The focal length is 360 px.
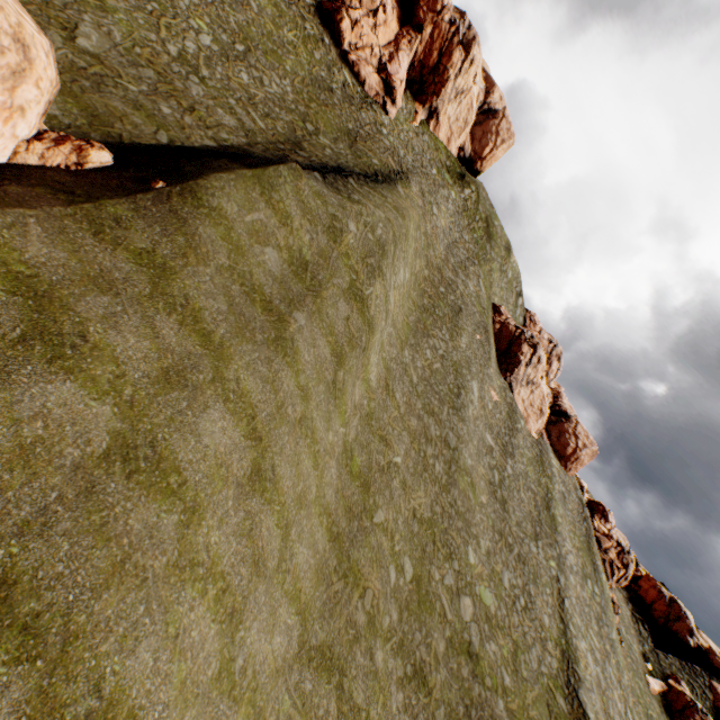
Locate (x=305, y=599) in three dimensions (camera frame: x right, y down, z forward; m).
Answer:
(-2.04, 8.93, 13.45)

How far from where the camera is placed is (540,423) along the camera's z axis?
46.5 metres

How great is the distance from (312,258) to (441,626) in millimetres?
20587

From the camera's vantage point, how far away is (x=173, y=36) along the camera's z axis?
22922 millimetres

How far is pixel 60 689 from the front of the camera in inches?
251

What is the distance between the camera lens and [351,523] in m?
17.1

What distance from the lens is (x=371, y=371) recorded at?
21062 millimetres

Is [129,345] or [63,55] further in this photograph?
[63,55]

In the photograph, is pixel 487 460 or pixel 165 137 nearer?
pixel 165 137

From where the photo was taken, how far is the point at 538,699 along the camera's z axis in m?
22.4

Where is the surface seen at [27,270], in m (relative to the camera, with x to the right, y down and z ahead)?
(-7.78, -2.09, 8.43)

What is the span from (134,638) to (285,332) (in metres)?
9.70

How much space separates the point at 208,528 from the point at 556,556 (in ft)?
114

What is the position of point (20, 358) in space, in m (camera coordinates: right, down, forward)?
(-7.17, -0.04, 7.61)

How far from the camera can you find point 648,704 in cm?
3681

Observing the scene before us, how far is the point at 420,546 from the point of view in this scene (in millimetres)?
20891

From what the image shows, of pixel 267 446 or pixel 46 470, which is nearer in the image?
pixel 46 470

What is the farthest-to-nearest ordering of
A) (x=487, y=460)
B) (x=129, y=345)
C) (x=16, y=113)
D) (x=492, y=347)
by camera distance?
(x=492, y=347), (x=487, y=460), (x=16, y=113), (x=129, y=345)

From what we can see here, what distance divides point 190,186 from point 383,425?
15.4m

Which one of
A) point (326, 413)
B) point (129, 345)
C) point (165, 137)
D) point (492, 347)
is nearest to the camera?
point (129, 345)

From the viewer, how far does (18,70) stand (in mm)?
10109

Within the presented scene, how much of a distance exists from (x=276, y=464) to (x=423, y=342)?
19909 millimetres

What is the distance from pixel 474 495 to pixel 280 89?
118ft
